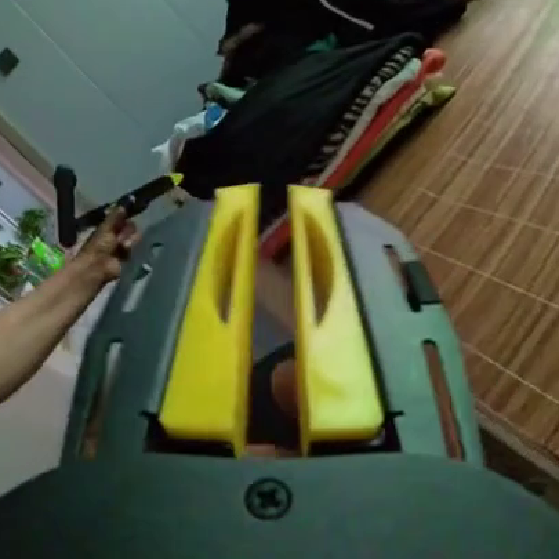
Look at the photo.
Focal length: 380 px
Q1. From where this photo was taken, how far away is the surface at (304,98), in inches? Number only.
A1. 22.6

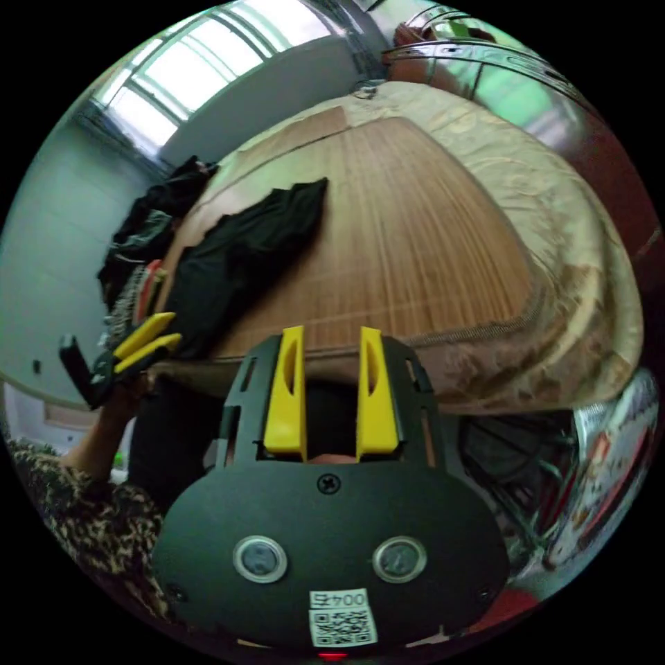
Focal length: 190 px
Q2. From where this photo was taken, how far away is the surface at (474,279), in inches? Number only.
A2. 7.0

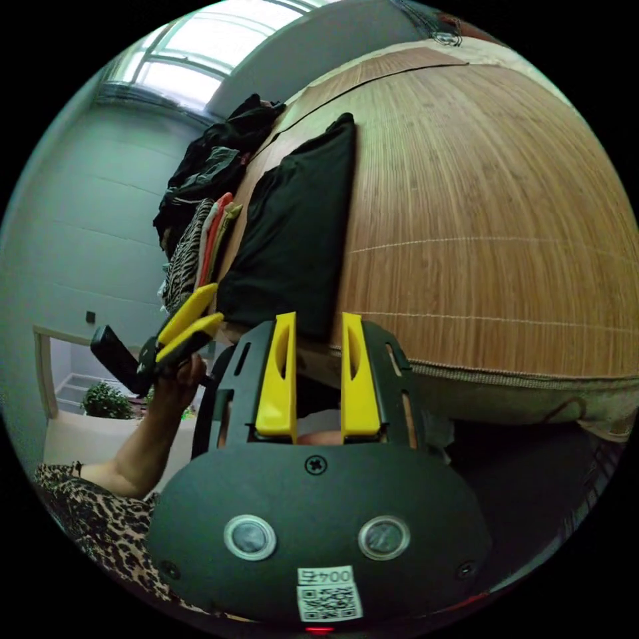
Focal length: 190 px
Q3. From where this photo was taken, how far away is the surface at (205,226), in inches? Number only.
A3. 17.9

